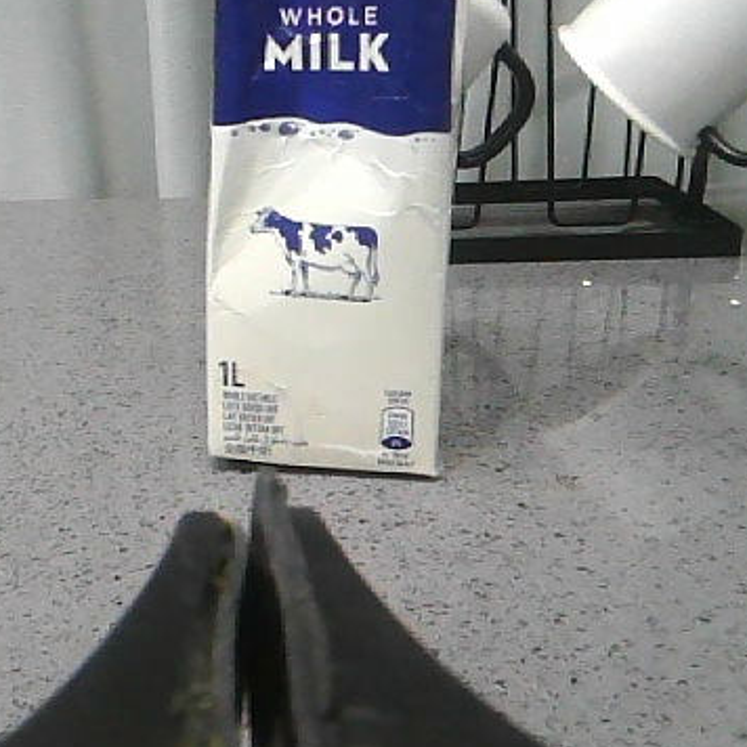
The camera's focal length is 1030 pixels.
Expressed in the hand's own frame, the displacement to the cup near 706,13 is 21.2 cm right, 4.9 cm up and 38.8 cm forward.
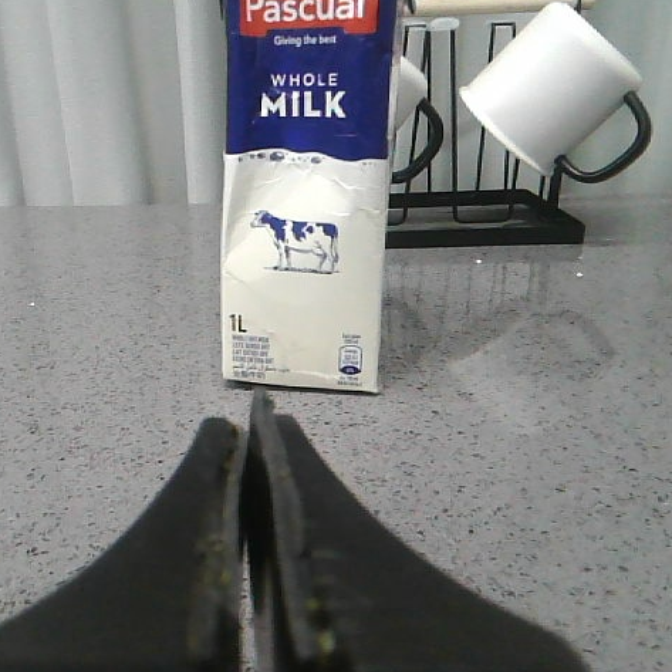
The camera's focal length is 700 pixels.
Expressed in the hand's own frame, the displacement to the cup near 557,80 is 21.2 cm right, 4.9 cm up and 38.7 cm forward.
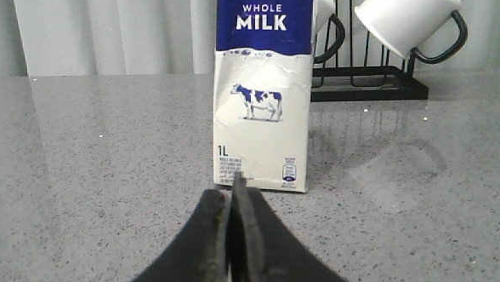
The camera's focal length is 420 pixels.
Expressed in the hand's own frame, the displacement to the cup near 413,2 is 21.3 cm right, 3.1 cm up and 38.9 cm forward.
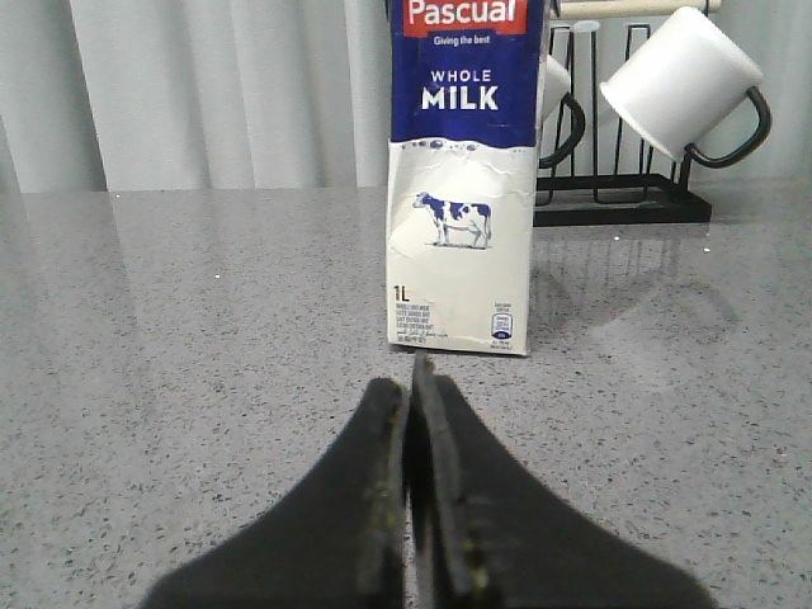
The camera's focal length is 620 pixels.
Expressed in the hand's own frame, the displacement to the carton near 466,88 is 3.0 cm right, 5.3 cm up and 19.8 cm forward.
